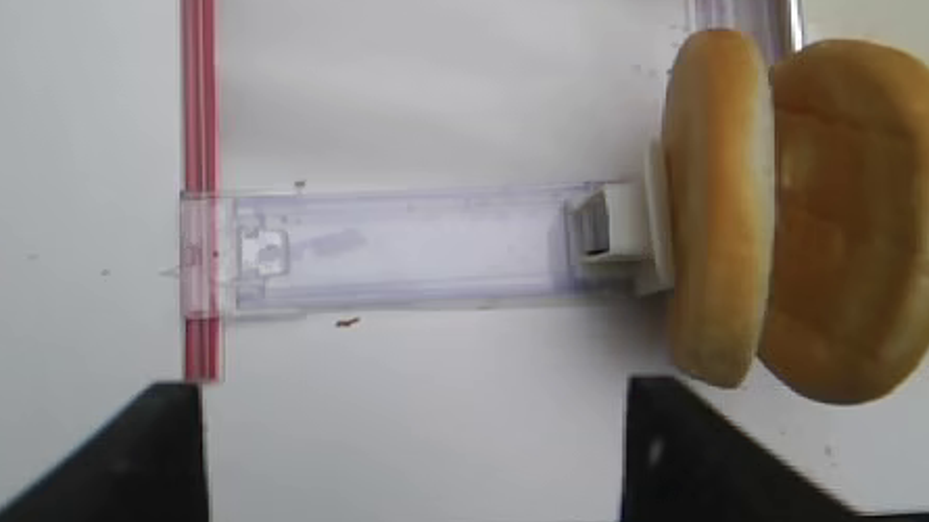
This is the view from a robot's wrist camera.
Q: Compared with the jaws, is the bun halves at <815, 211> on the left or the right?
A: Right.
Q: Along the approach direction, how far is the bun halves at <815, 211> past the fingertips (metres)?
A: About 0.140 meters.
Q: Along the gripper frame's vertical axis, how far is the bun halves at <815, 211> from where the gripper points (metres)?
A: 0.024 meters down.
